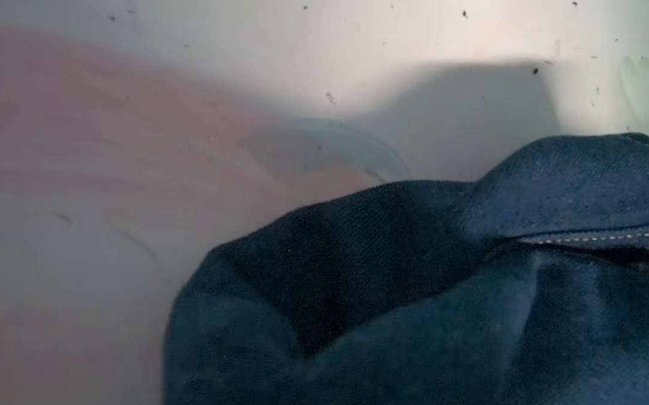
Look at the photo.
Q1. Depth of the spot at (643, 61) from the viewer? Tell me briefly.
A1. About 20 centimeters.

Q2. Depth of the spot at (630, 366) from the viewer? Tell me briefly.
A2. About 10 centimeters.

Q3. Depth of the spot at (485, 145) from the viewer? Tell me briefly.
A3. About 15 centimeters.

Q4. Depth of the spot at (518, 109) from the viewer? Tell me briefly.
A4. About 15 centimeters.

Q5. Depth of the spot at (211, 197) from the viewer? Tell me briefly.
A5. About 11 centimeters.

